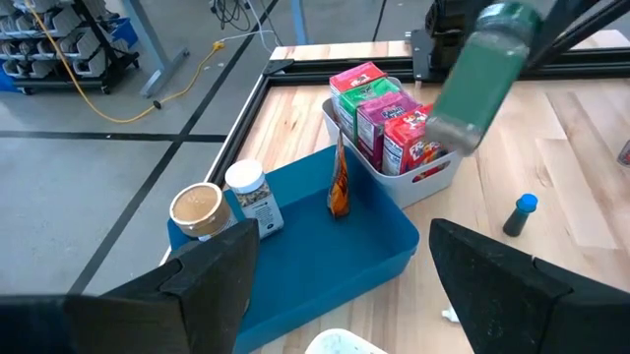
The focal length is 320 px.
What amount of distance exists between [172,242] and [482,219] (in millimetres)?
388

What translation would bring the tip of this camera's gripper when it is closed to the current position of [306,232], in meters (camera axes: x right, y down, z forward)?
(-0.025, 0.053, 0.327)

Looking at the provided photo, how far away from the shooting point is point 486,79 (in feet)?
0.743

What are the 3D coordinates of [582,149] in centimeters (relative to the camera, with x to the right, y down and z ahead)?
(39.1, -4.5, 46.6)

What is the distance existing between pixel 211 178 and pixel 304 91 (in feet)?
0.929

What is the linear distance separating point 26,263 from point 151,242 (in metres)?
0.622

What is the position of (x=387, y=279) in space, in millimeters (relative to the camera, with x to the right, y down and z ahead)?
(80, 115, 368)

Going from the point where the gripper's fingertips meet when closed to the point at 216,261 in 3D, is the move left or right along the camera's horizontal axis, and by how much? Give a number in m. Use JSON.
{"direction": "left", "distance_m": 0.034}

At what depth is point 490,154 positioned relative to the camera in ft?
1.588

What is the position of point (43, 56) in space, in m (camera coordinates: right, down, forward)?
(-2.064, -0.932, 2.379)

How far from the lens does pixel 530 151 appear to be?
47.6 centimetres

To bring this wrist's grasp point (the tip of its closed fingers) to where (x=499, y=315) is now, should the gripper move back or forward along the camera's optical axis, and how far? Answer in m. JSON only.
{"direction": "back", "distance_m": 0.037}

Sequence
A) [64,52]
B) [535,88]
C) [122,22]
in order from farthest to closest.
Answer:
[122,22] > [64,52] > [535,88]

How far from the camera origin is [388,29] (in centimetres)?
266.3

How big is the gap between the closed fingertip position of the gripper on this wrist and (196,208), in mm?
269

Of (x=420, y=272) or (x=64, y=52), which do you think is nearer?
(x=420, y=272)

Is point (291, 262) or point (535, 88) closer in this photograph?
point (291, 262)

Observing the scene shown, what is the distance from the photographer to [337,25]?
2833 millimetres

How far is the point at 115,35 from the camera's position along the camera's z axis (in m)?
2.756

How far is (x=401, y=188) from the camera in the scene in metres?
0.396

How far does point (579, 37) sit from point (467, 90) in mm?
471

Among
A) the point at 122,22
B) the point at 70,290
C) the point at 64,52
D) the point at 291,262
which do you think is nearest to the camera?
the point at 291,262

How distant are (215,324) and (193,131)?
86.32 inches

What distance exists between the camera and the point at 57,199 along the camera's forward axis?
181.3cm

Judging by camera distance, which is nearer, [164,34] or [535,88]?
[535,88]

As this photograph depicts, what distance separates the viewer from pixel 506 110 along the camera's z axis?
546 millimetres

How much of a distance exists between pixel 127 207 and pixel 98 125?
38.28 inches
